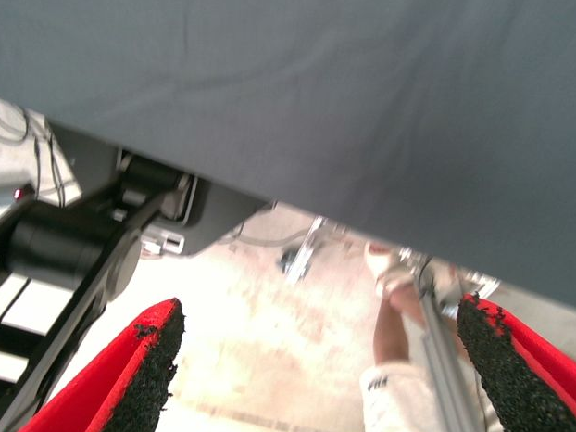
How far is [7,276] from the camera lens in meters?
0.538

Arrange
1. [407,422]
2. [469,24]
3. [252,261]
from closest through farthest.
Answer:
[469,24] < [407,422] < [252,261]

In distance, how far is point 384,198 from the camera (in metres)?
0.281

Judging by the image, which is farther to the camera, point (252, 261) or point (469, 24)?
point (252, 261)

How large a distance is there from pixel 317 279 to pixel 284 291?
16.0cm

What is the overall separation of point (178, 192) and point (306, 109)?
71.3 centimetres

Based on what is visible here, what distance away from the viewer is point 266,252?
1.489 m

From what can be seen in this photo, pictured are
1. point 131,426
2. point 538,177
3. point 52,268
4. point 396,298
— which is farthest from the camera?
point 396,298

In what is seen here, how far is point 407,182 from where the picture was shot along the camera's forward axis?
0.893 feet

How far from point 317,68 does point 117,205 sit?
0.727 metres

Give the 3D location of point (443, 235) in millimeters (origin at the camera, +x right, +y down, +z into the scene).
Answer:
(129, 16, 294)

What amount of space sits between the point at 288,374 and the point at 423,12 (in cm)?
194.5

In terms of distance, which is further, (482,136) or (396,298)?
(396,298)

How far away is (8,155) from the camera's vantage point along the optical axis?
130.8 centimetres

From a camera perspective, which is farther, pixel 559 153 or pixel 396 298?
pixel 396 298

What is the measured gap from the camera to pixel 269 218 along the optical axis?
4.600 feet

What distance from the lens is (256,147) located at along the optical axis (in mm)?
266

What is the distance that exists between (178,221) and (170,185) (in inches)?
5.92

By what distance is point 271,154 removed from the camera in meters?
0.268

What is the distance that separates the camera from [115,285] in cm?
55.1

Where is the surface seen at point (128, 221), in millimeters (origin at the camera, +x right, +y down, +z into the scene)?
(-290, 9, 646)

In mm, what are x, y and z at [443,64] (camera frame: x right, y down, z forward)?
(101, -99, 229)

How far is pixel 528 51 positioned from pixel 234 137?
20.2 centimetres
